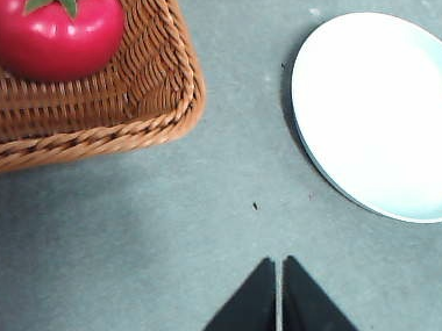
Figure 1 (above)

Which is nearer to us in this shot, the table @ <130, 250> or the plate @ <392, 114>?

table

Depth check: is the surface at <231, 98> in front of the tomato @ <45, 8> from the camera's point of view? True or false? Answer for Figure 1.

False

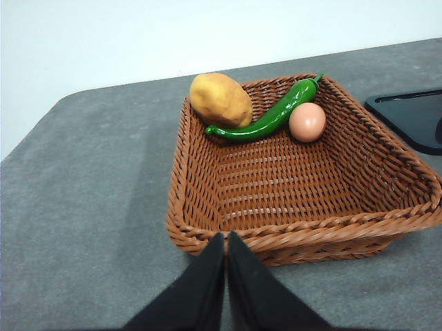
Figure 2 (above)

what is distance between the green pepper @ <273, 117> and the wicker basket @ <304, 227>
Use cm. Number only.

21.8

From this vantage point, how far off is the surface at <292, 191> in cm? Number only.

31.2

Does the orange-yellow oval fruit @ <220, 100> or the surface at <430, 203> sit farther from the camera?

orange-yellow oval fruit @ <220, 100>

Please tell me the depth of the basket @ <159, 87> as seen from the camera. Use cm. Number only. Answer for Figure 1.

33.3

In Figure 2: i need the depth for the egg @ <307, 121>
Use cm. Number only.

36.0

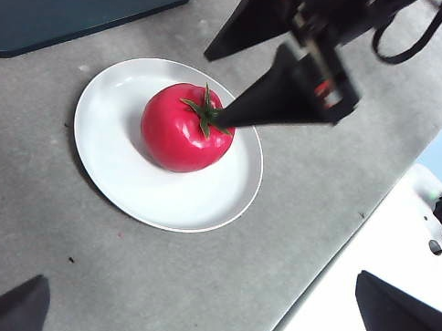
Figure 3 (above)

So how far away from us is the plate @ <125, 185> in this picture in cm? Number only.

36.3

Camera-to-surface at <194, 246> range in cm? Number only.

37.0

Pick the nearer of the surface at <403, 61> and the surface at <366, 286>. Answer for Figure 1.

surface at <366, 286>

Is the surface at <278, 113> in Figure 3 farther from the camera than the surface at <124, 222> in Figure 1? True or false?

False

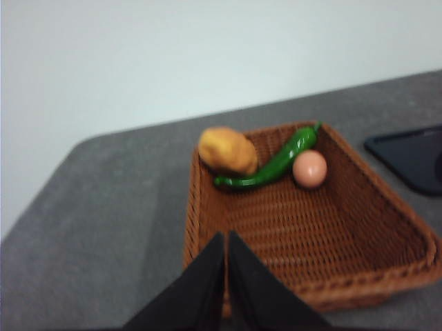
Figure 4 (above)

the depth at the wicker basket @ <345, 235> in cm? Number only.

32.6

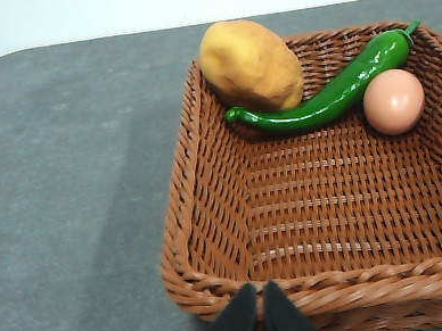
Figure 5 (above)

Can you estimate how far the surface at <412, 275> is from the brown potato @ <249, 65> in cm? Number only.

20.5

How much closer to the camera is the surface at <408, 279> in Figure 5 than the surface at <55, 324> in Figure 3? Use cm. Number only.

9.9

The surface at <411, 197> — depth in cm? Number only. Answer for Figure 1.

39.9

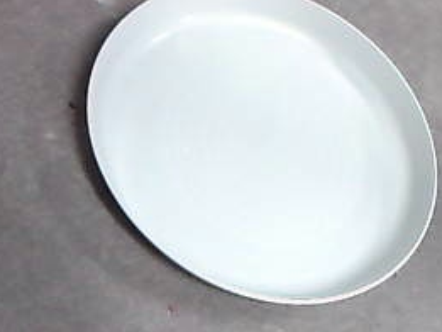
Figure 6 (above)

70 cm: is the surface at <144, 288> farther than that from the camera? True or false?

False

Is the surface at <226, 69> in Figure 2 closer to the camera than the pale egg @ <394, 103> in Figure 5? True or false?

False

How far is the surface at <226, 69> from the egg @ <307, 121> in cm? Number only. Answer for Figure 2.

38.5

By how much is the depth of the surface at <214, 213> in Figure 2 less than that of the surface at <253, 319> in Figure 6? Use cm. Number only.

7.3

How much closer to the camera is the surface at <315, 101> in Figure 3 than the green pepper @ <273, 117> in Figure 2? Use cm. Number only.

13.4

